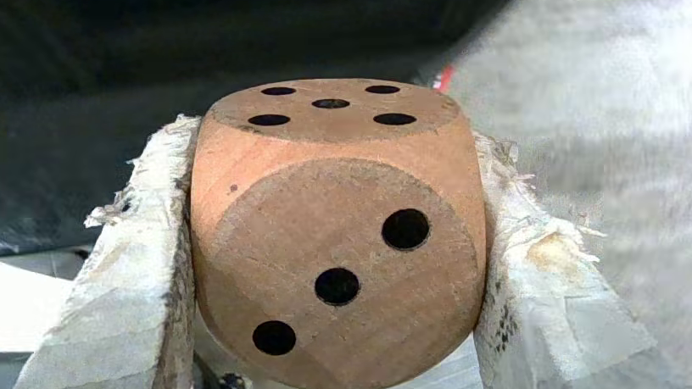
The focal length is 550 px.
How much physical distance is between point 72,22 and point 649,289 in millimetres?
758

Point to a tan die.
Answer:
(338, 237)

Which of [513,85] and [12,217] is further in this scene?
[513,85]

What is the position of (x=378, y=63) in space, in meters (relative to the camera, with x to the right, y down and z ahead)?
(0.020, -0.085, 0.356)

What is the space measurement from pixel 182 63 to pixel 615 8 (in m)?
0.768

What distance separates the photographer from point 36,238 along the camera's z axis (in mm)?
313

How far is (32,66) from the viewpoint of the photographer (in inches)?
13.31

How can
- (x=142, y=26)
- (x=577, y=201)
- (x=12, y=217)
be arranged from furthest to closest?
(x=577, y=201)
(x=142, y=26)
(x=12, y=217)

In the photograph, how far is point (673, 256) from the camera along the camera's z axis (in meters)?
0.785

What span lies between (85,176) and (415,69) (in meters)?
0.220

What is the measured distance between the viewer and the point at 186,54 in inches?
13.71

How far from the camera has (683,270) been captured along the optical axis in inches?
30.75

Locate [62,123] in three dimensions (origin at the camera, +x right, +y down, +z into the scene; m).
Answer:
(-0.183, -0.046, 0.330)

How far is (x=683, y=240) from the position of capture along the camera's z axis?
0.791 metres

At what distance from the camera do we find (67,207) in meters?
0.317

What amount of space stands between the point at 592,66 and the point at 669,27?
0.141m

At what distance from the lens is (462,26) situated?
367 mm

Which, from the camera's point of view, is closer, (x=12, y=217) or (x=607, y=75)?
(x=12, y=217)
